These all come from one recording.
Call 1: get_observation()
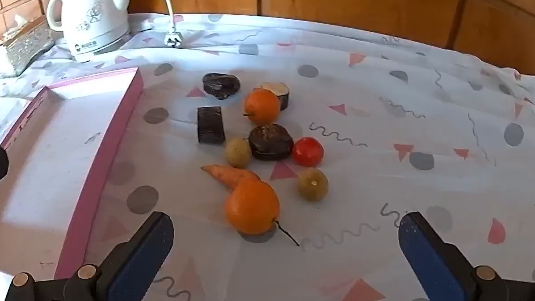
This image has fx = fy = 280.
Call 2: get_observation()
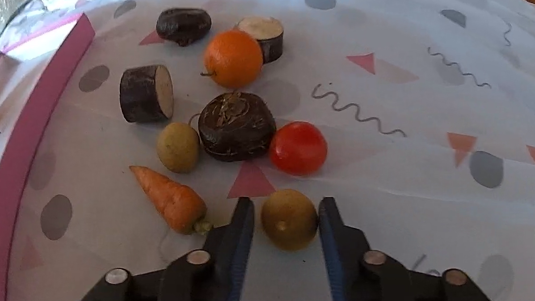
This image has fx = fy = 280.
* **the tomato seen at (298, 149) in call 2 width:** 2.9 cm
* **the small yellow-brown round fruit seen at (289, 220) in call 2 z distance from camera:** 11.4 cm
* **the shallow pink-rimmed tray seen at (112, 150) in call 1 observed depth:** 24.4 cm
